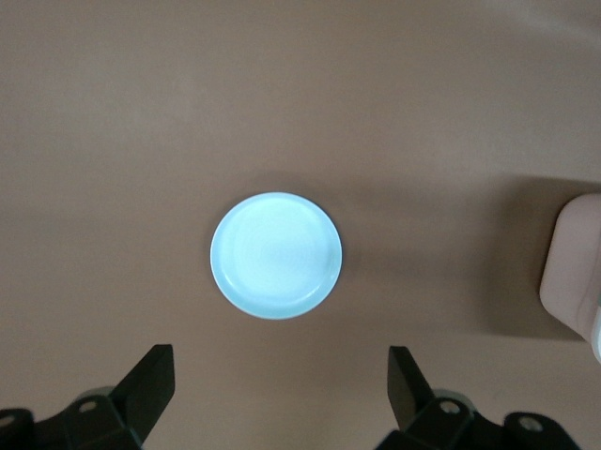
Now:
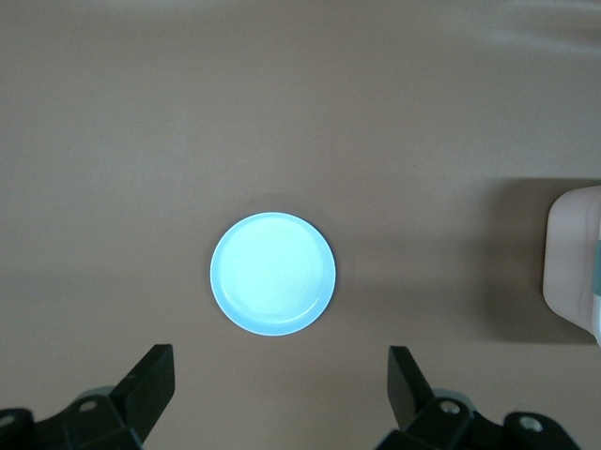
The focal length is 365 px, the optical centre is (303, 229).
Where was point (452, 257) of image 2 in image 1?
[457, 250]
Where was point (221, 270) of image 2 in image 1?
[221, 249]
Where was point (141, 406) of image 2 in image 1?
on the gripper
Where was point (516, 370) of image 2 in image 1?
[503, 360]
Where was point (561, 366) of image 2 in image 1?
[543, 358]
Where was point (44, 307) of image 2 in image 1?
[27, 275]
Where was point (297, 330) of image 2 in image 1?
[297, 314]
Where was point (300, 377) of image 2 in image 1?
[295, 358]
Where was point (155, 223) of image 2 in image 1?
[152, 194]
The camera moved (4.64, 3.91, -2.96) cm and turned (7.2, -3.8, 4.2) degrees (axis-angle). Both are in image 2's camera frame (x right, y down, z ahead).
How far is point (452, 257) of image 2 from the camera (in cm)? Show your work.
Same point in image 1: (457, 250)
Lens distortion: small
With the camera's turn undone = (457, 250) rotated by (-7.2, 3.8, -4.2) degrees = (492, 285)
Disparity in x = 492 − 452 = 40 px
Pixels from centre = 492 − 303 = 189 px
Depth = (focal length × move right − pixels from centre × move ahead) / disparity = (365 × 4.64 − 189 × (-2.96)) / 40 = (1693.6 − (-559.44)) / 40 = 2253.04 / 40 = 56.3 cm
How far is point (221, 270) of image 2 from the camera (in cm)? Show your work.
Same point in image 1: (221, 249)
Lens distortion: small
With the camera's turn undone = (221, 249) rotated by (-7.2, 3.8, -4.2) degrees = (248, 300)
Disparity in y = 300 − 270 = 30 px
Pixels from centre = 300 − 229 = 71 px
Depth = (focal length × move down − pixels from centre × move ahead) / disparity = (365 × 3.91 − 71 × (-2.96)) / 30 = (1427.15 − (-210.16)) / 30 = 1637.31 / 30 = 54.6 cm
